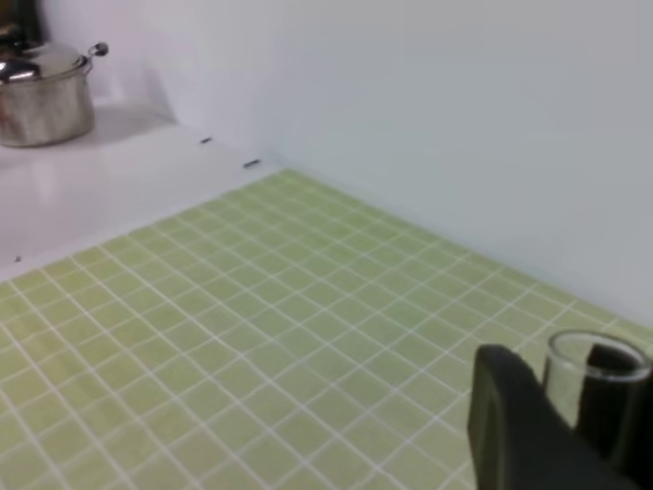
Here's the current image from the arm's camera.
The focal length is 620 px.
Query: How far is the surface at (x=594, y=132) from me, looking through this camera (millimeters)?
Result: About 629 millimeters.
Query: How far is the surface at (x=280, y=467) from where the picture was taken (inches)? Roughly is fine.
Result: About 20 inches.
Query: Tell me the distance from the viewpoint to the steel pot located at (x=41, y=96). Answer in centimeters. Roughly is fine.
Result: About 112 centimeters.
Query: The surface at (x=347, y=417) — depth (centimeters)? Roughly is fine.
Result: About 56 centimeters.
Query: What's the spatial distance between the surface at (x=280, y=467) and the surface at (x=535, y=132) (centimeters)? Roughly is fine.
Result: About 44 centimeters.
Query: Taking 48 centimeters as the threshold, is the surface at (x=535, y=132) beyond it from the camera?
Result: Yes.
